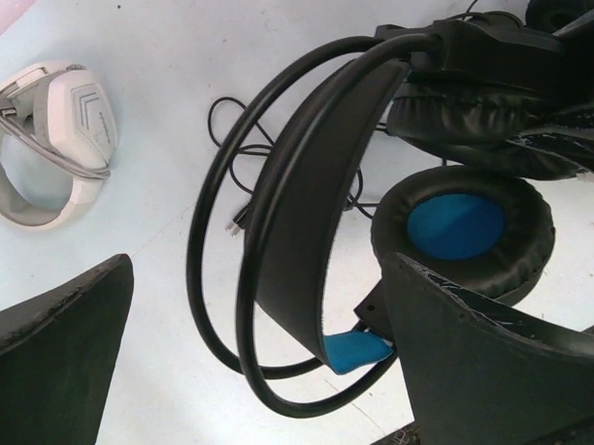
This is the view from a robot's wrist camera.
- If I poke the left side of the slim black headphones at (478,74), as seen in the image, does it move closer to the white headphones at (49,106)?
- No
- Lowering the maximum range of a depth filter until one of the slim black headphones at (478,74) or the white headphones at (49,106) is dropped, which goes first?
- The white headphones
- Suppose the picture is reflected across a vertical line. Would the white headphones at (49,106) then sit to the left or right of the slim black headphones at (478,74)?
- Right
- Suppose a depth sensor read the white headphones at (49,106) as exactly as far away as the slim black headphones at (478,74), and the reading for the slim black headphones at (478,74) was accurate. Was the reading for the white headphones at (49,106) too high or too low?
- Too low
